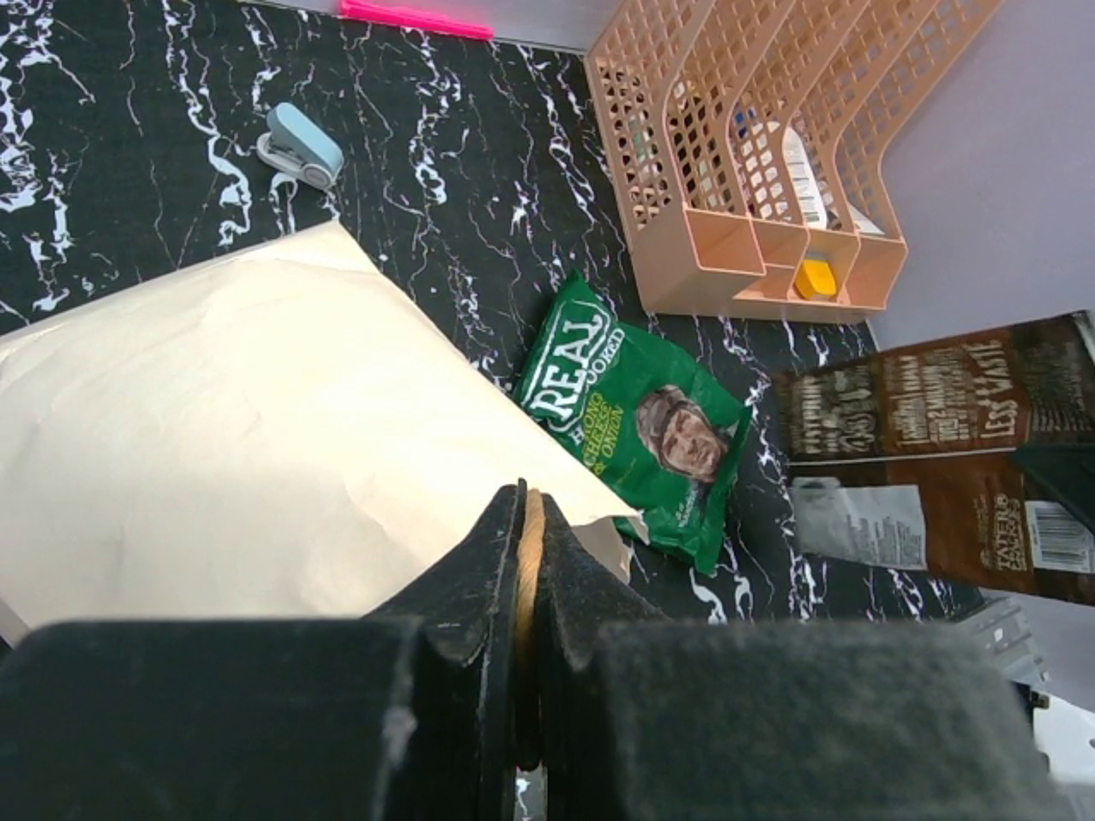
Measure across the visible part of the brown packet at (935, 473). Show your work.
Real span ≈ 16.0 cm
Opposite edges: (935, 341), (935, 573)
Span in pixels = 573 - 341 = 232 px
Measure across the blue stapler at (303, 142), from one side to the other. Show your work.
Real span ≈ 4.7 cm
Opposite edges: (284, 172), (316, 125)
Span in pixels = √((316 - 284)² + (172 - 125)²) = 57 px
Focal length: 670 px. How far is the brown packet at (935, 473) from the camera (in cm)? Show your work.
Distance from the camera = focal length · real span / span in pixels = 670 · 16.0 / 232 = 46.2 cm
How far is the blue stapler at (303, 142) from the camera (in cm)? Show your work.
Distance from the camera = focal length · real span / span in pixels = 670 · 4.7 / 57 = 55.2 cm
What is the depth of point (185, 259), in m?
0.488
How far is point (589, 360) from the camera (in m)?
0.568
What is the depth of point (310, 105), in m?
0.577
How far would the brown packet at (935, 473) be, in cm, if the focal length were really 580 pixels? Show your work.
Distance from the camera = focal length · real span / span in pixels = 580 · 16.0 / 232 = 40.0 cm
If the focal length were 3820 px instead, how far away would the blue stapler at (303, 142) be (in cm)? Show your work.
Distance from the camera = focal length · real span / span in pixels = 3820 · 4.7 / 57 = 315.0 cm
